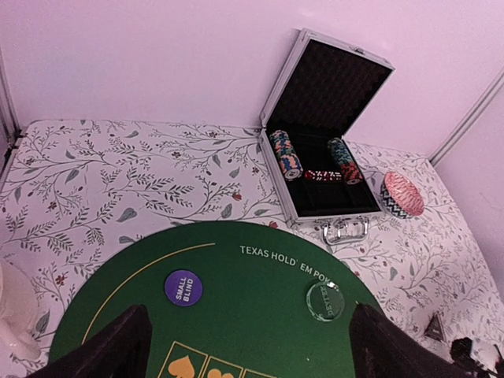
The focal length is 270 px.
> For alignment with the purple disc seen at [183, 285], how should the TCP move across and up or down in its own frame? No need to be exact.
8 centimetres left, then 16 centimetres down.
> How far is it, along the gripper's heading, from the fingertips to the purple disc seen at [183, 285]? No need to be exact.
Approximately 16 centimetres.
